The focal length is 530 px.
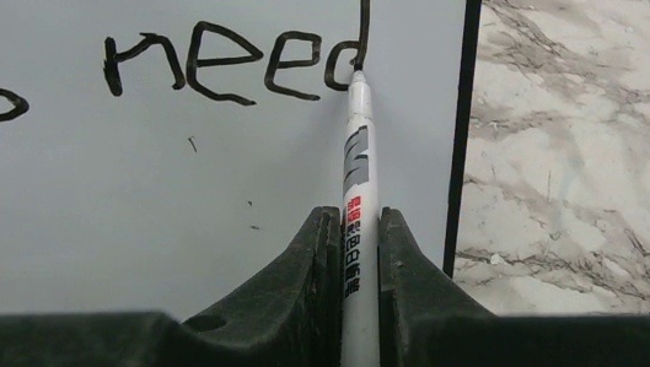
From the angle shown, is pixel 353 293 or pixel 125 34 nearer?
pixel 353 293

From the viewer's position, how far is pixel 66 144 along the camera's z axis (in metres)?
0.20

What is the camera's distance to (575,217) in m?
0.33

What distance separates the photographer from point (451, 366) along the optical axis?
36mm

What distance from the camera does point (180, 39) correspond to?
0.18 m

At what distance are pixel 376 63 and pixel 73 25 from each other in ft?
0.33

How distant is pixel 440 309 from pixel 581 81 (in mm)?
344

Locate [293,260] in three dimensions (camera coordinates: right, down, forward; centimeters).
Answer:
(-0.6, 1.5, 10.4)

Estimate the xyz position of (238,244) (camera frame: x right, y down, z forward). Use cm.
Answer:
(-3.7, 2.7, 23.9)

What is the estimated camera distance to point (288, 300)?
0.279 ft

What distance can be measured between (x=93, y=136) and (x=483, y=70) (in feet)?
0.86

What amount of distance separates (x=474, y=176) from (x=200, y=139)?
0.20 metres

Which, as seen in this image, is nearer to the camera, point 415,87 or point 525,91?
point 415,87

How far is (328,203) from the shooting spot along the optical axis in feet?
0.75

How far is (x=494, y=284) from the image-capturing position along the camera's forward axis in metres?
0.32

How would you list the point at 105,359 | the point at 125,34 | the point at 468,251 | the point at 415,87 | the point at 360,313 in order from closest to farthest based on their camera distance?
the point at 105,359 → the point at 360,313 → the point at 125,34 → the point at 415,87 → the point at 468,251

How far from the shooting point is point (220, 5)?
6.86 inches

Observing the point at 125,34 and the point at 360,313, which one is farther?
the point at 125,34

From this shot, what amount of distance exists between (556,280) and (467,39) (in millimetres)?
197

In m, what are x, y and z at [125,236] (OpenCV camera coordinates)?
(-0.081, 0.021, 0.228)

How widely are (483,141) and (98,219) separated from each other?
23.6 cm

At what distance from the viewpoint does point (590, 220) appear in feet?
1.09

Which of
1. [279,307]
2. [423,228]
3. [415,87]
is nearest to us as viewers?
[279,307]
